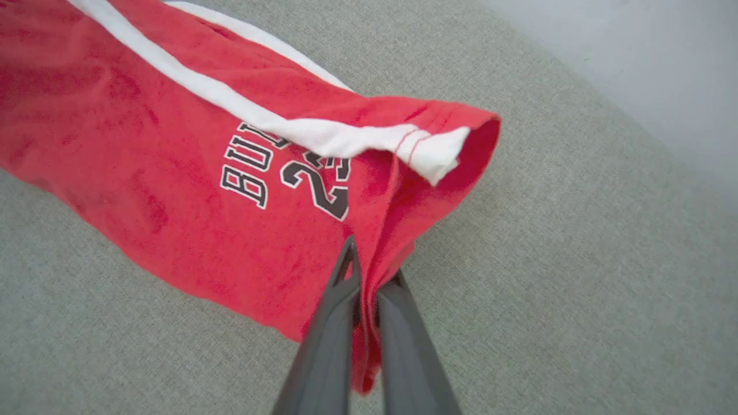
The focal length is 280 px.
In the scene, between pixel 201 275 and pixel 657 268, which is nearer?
pixel 201 275

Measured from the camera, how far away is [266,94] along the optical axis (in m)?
0.136

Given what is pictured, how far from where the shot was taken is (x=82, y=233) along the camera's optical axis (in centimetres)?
15.9

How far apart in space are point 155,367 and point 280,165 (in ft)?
0.427

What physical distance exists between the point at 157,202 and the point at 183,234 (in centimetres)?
2.3

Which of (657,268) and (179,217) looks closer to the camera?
(179,217)

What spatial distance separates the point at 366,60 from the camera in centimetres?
19.8

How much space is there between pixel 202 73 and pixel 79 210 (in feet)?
0.333

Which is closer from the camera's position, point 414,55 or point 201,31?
point 201,31

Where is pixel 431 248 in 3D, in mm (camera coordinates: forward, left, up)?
(167, -37, -25)

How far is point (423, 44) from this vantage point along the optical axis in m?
0.207

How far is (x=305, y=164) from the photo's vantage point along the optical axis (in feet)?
0.430

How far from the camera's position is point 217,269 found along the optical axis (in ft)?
0.451

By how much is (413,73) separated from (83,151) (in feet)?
0.671

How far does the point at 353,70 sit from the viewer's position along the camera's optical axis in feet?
0.638

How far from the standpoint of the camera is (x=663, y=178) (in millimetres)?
198

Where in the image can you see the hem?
(450, 144)

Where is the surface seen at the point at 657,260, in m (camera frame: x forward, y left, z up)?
(0.179, -0.191, -0.036)
